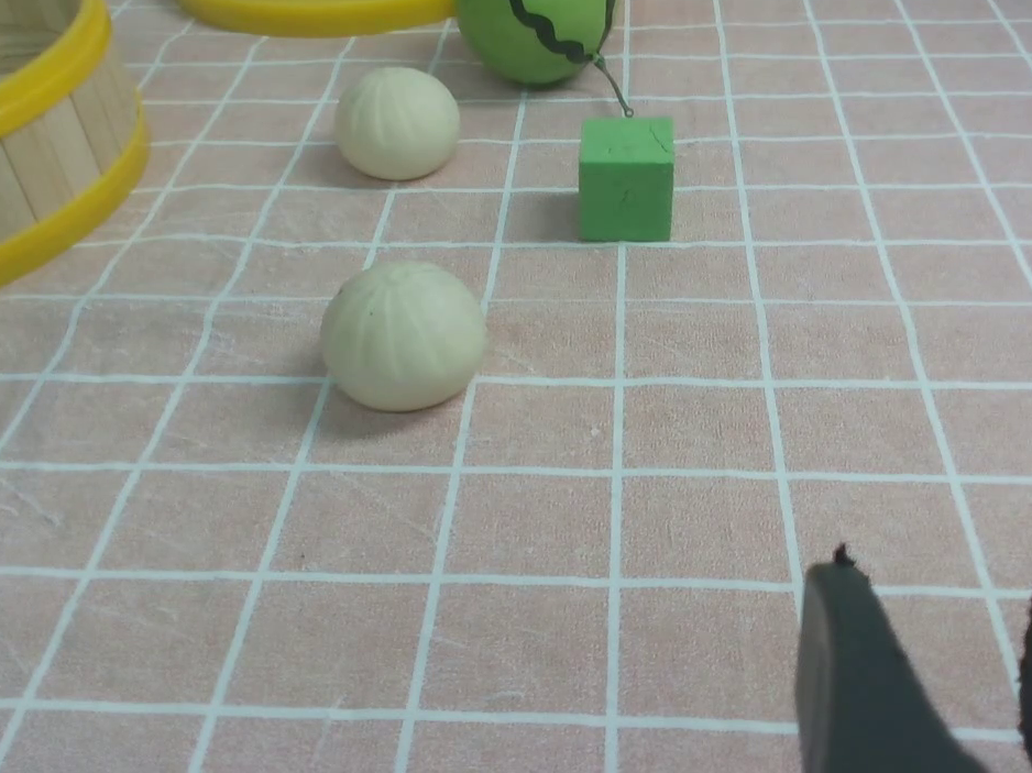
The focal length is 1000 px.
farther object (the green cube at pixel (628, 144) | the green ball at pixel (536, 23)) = green ball
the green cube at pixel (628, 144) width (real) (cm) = 4
